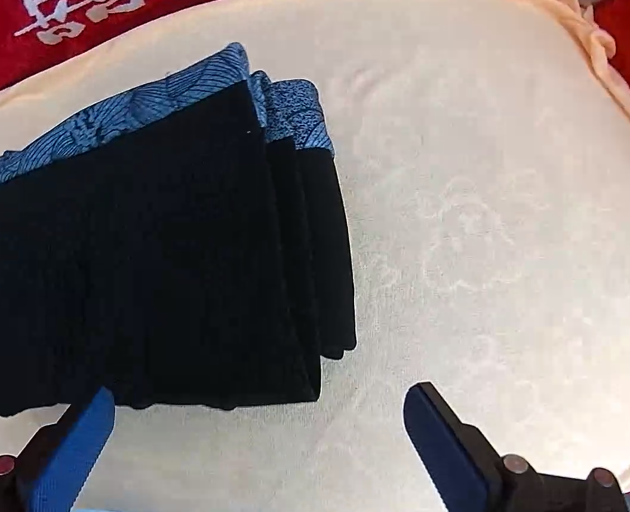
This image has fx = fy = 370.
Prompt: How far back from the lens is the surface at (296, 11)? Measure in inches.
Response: It's roughly 11.4 in from the lens.

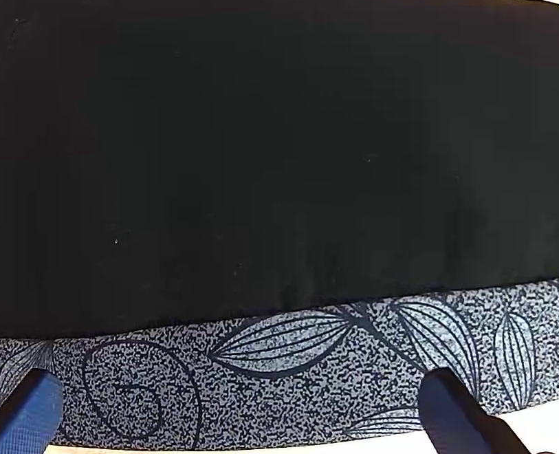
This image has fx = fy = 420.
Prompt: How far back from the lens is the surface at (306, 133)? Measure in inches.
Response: It's roughly 7.0 in from the lens.

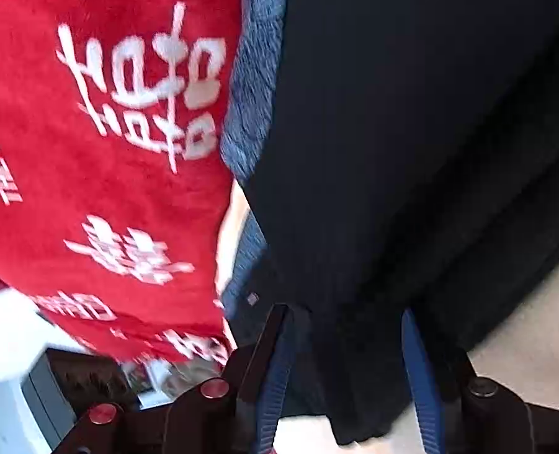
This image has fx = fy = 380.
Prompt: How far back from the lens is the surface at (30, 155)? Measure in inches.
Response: It's roughly 13.7 in from the lens.

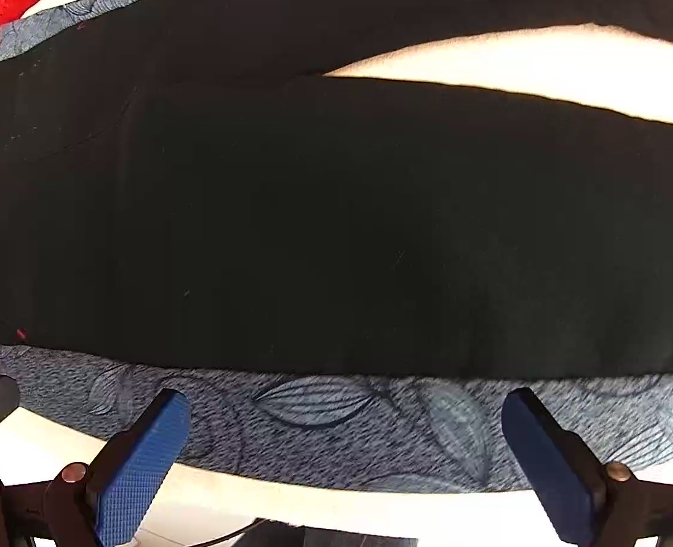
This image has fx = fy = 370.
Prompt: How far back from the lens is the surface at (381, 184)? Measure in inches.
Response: It's roughly 6.0 in from the lens.

